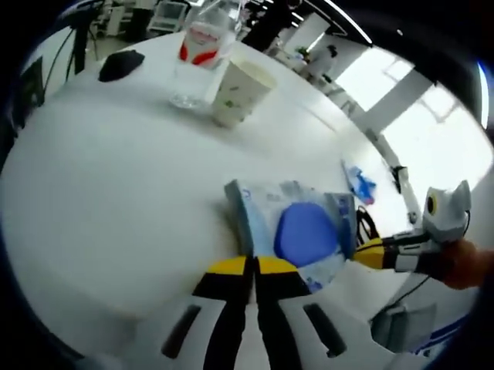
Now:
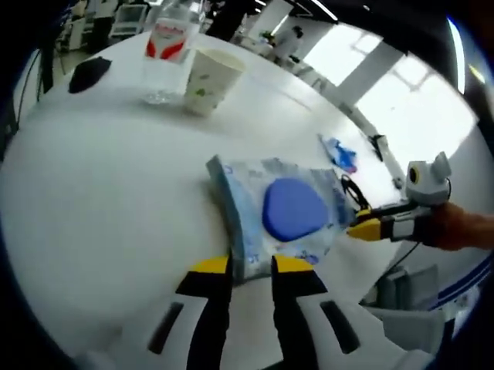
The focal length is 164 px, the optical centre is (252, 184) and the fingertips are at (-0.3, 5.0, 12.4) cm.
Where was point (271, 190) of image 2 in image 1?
[286, 215]
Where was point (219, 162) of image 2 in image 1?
[237, 186]
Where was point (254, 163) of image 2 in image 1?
[272, 187]
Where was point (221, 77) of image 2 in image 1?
[251, 91]
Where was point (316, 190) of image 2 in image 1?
[329, 216]
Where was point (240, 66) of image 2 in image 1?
[271, 82]
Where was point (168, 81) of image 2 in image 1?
[198, 87]
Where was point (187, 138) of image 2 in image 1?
[209, 149]
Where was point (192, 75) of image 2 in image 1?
[222, 85]
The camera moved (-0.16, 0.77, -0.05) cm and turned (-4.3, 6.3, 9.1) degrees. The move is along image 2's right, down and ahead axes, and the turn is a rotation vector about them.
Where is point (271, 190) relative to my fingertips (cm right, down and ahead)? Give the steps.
Same point in image 1: (286, 215)
Lens distortion: small
Corrected for the turn = (286, 215) rotated by (4.3, -6.3, -9.1) degrees = (271, 198)
Parallax in y = 198 - 190 = 8 px, too small to triangulate
Depth ≈ 18.0 cm
Right of the camera = (x - centre x) * depth / focal length = (271 - 252) * 18.0 / 164 = 2.1 cm
Down from the camera = (y - centre y) * depth / focal length = (190 - 184) * 18.0 / 164 = 0.7 cm
From the fingertips = (right, down, depth) - fingertips = (2.1, 0.7, 18.0) - (-0.3, 5.0, 12.4) = (2.4, -4.3, 5.6) cm
Between the fingers? no
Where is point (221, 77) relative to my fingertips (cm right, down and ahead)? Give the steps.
Same point in image 1: (251, 91)
Lens distortion: too large to triangulate
Depth ≈ 15.2 cm
Right of the camera ≈ -3.4 cm
Down from the camera ≈ -12.0 cm
From the fingertips = (right, down, depth) - fingertips = (-3.4, -12.0, 15.2) - (-0.3, 5.0, 12.4) = (-3.1, -17.0, 2.8) cm
Between the fingers? no
